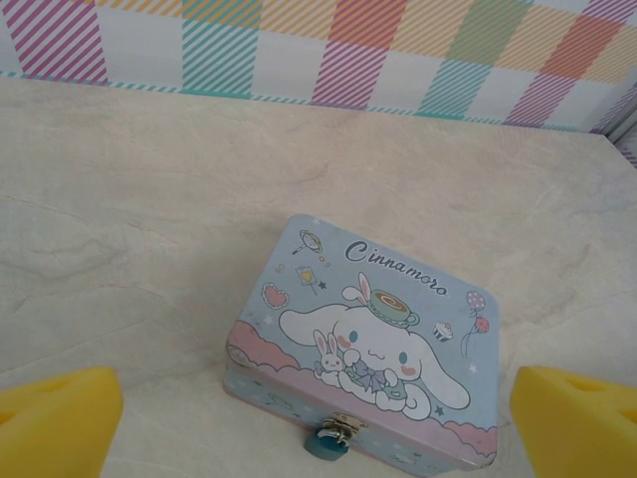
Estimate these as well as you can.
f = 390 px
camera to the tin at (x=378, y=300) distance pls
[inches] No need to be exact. Approximately 11 inches.
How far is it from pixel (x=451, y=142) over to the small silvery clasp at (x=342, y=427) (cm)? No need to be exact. 45 centimeters or so.
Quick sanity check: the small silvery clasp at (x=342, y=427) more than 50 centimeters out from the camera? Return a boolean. False
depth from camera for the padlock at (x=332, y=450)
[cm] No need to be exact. It's 25 centimeters away.
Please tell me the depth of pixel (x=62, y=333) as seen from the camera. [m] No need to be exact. It's about 0.28 meters away.
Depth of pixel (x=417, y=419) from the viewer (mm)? 229 millimeters, roughly.
